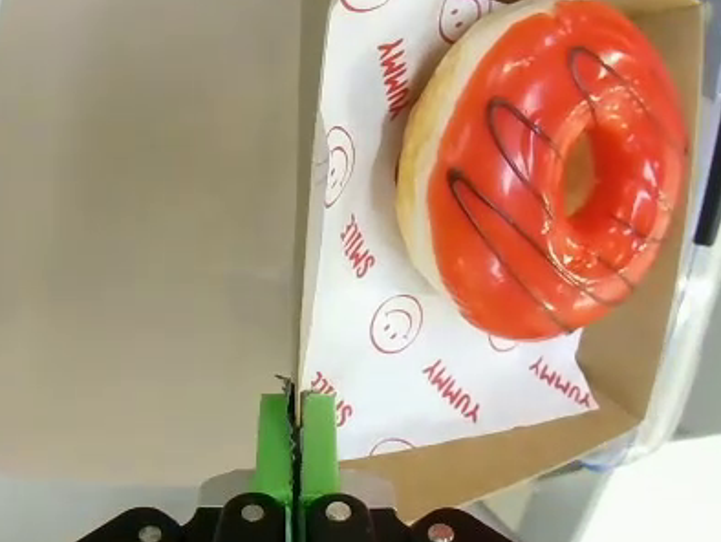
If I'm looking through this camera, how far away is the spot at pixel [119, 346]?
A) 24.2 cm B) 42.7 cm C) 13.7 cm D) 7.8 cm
B
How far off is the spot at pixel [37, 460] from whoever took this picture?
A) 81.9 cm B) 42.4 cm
B
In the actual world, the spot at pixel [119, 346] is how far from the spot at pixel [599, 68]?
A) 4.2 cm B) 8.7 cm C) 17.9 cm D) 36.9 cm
D
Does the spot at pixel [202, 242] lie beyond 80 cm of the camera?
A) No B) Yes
A
